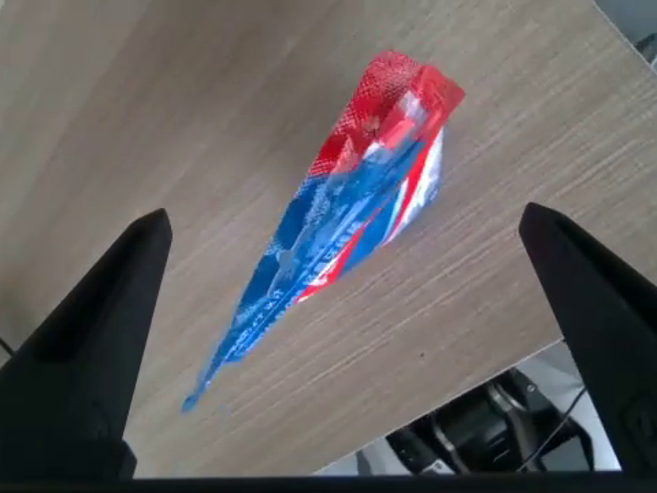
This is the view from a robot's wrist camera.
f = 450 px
Out of point (523, 121) and point (189, 34), which is closer in? Answer: point (523, 121)
For point (504, 362) and point (290, 469), which is farther from the camera? Answer: point (290, 469)
How far from the camera would you say point (163, 180) is? (in mm) Answer: 364
How far does the camera sit from point (320, 396)? (in mm) Answer: 346
Camera-to-point (307, 152) range? (in mm) Answer: 322
